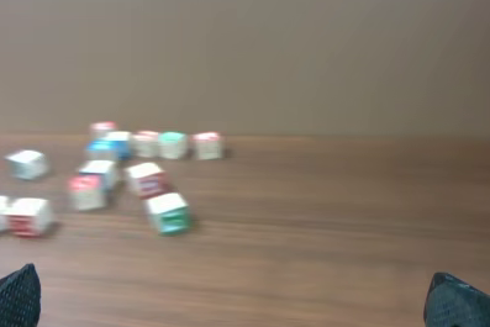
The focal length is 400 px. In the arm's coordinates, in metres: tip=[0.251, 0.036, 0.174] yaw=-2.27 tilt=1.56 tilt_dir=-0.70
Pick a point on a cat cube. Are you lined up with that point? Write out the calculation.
Cat cube: at (30, 215)
Where the gripper would land, going straight down: below the image
Offset right in the image: about -0.228 m
Offset up in the image: about 0.279 m
Image right, in the arm's axes = (cos(yaw), sin(yaw)) = (cos(-2.27), sin(-2.27)) = (-0.644, -0.765)
Image up, in the arm's axes = (-sin(yaw), cos(yaw)) = (0.765, -0.644)
Move = offset right * image right + offset up * image up = -0.228 * (-0.644, -0.765) + 0.279 * (0.765, -0.644) = (0.360, -0.005) m
New position = tip + move = (0.251, 0.036) + (0.360, -0.005) = (0.611, 0.031) m
Distance to move = sqrt(0.360^2 + (-0.005)^2) = 0.360 m
Lined up (within 0.02 m)? 0.360 >= 0.02, so no
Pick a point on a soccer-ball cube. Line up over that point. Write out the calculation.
Soccer-ball cube: at (145, 174)
Where the gripper would land, going straight down: below the image
Offset right in the image: about -0.119 m
Offset up in the image: about 0.353 m
Image right, in the arm's axes = (cos(yaw), sin(yaw)) = (cos(-2.27), sin(-2.27)) = (-0.644, -0.765)
Image up, in the arm's axes = (-sin(yaw), cos(yaw)) = (0.765, -0.644)
Move = offset right * image right + offset up * image up = -0.119 * (-0.644, -0.765) + 0.353 * (0.765, -0.644) = (0.347, -0.136) m
New position = tip + move = (0.251, 0.036) + (0.347, -0.136) = (0.598, -0.100) m
Distance to move = sqrt(0.347^2 + (-0.136)^2) = 0.373 m
Lined up before the move (within 0.02 m)? 0.373 >= 0.02, so no
